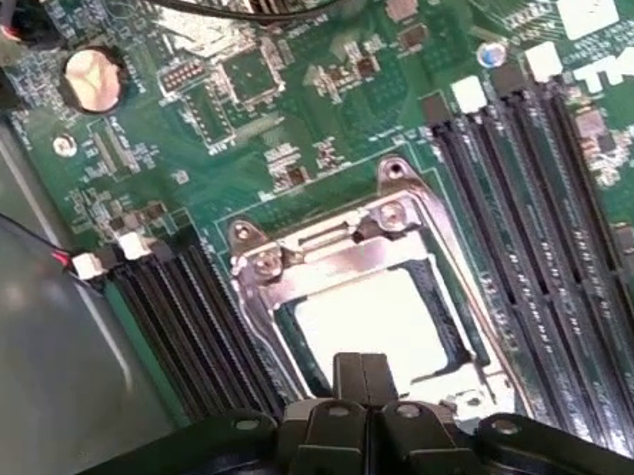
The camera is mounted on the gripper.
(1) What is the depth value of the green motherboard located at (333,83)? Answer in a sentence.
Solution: Seen from the camera, the green motherboard located at (333,83) lies at a depth of 174 millimetres.
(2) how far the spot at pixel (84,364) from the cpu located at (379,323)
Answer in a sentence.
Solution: The straight-line distance between the spot at pixel (84,364) and the cpu located at (379,323) is 105 millimetres.
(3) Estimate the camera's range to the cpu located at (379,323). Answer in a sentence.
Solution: The camera is separated from the cpu located at (379,323) by 188 millimetres.
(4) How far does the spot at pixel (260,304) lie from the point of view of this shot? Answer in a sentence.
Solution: The range from the camera to the spot at pixel (260,304) is 200 millimetres.
